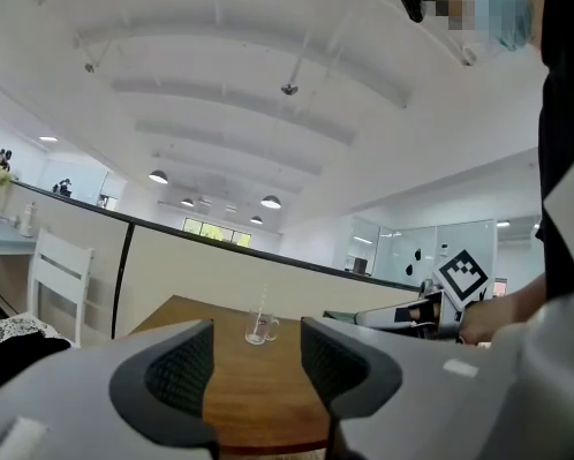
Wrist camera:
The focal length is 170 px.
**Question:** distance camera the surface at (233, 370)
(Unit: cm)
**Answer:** 31.5 cm.

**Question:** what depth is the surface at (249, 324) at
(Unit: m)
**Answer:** 0.481 m.

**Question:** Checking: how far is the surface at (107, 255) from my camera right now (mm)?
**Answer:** 553 mm.

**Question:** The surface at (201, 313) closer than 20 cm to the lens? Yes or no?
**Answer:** No.

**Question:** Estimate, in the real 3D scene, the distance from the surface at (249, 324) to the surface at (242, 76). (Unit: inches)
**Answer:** 139.4 in.

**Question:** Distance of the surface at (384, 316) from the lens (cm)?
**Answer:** 20.2 cm.

